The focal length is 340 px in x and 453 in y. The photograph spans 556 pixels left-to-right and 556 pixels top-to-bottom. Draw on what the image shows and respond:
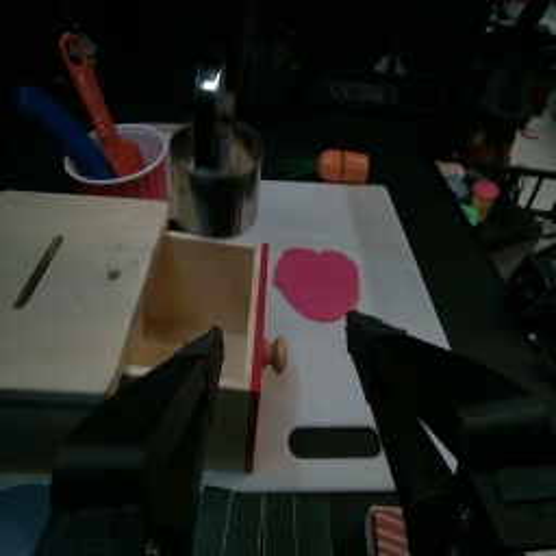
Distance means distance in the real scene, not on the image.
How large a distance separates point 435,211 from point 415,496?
49.0 centimetres

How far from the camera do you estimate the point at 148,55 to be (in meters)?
0.830

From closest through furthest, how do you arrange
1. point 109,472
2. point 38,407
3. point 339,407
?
point 109,472 < point 38,407 < point 339,407

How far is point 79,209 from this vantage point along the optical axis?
26.8 centimetres

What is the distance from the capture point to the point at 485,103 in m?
0.802

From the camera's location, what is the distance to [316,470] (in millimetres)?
274

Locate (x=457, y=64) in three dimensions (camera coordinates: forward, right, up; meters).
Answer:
(0.901, 0.480, 0.431)

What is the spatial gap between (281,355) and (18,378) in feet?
0.554

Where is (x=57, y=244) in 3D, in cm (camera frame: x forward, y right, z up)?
(24.5, -16.1, 1.9)

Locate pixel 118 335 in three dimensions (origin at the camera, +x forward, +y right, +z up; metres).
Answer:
(0.201, -0.095, -0.026)

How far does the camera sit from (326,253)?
0.439 meters

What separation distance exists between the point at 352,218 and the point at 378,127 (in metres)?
0.291

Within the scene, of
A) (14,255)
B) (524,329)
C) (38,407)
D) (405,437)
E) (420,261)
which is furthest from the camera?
(420,261)

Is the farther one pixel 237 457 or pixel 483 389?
pixel 237 457

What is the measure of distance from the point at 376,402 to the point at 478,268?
407mm

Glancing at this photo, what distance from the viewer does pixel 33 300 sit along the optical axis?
8.31 inches

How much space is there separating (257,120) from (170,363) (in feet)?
2.050

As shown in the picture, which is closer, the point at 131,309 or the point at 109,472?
the point at 109,472

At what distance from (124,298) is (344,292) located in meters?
0.252

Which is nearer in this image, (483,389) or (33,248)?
(483,389)

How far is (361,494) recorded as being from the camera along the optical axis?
267mm

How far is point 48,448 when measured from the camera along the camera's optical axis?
217 millimetres

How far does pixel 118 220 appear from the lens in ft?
0.867
